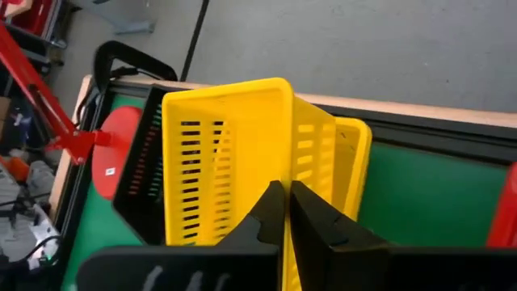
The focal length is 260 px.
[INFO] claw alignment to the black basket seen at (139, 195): Left by 15 cm / down by 11 cm
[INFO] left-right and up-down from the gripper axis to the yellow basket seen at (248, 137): Left by 2 cm / up by 0 cm
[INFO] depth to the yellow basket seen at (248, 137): 17 cm
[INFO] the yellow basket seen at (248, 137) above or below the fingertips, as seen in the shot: Above
